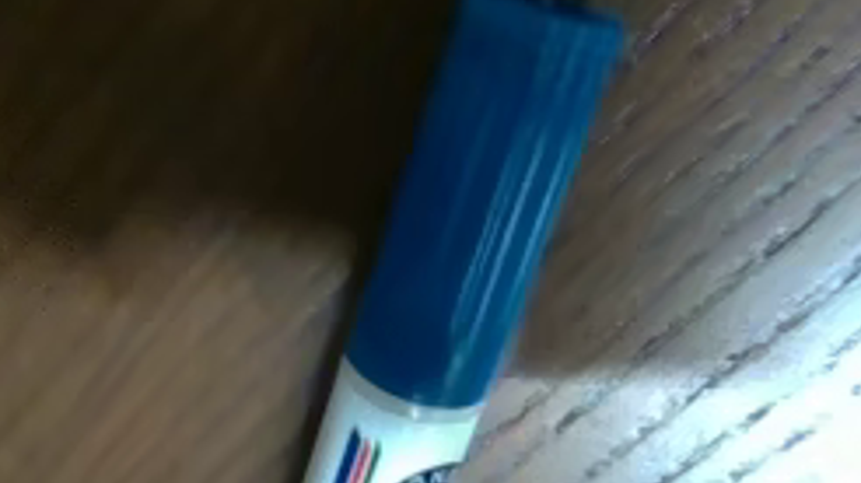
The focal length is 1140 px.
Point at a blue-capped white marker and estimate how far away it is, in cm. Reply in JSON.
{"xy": [530, 54], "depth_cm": 9.5}
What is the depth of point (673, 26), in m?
0.104
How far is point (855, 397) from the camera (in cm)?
11.2
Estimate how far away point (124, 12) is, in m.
0.117
